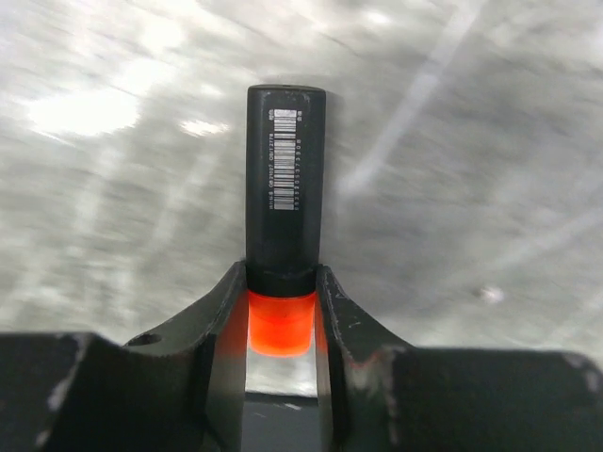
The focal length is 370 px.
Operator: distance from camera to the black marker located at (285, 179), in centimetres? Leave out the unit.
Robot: 11.7
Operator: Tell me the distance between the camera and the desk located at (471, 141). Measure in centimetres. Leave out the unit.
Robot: 12.9
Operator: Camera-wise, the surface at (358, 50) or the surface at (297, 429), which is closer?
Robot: surface at (358, 50)
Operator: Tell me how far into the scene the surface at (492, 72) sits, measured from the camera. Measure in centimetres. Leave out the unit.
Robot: 11.9
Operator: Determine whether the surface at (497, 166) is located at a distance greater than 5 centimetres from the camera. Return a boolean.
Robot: True
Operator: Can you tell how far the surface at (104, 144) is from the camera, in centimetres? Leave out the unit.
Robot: 12.8
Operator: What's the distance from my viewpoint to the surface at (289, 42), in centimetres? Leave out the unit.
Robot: 11.4
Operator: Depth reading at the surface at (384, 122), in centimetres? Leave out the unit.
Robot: 12.6
